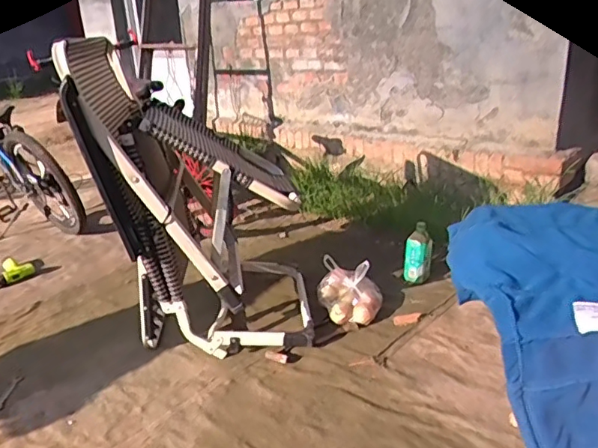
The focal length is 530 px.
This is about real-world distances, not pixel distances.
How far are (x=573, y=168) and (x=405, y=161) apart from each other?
795 mm

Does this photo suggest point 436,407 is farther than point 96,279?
No

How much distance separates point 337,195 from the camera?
2.401m

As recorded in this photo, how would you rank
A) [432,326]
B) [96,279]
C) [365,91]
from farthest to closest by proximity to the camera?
[365,91]
[96,279]
[432,326]

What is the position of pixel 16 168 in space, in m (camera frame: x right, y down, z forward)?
(-1.275, -0.252, 2.389)

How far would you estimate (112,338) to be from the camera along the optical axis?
1650 mm

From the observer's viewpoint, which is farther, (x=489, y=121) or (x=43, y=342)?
(x=489, y=121)

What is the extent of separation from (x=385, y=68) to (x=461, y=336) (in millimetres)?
1458

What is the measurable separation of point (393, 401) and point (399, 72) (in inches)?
64.98

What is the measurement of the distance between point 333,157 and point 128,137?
180.6cm

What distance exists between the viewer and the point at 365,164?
9.270 ft

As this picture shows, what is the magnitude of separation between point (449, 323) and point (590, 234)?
0.734 meters

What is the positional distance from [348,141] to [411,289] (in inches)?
48.04

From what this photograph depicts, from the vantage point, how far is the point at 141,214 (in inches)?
51.98

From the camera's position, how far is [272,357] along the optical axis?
1.493 meters

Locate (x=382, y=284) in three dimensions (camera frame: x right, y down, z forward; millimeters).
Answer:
(304, 220, 1930)

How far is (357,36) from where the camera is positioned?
2561 mm

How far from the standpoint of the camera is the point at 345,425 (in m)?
1.234

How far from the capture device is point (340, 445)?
1.185m

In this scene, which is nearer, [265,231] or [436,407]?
[436,407]

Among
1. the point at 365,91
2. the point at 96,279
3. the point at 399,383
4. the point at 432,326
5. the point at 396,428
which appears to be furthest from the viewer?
the point at 365,91

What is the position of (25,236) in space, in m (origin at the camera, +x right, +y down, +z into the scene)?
(-1.247, 0.056, 2.418)

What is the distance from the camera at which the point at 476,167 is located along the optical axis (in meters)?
2.335
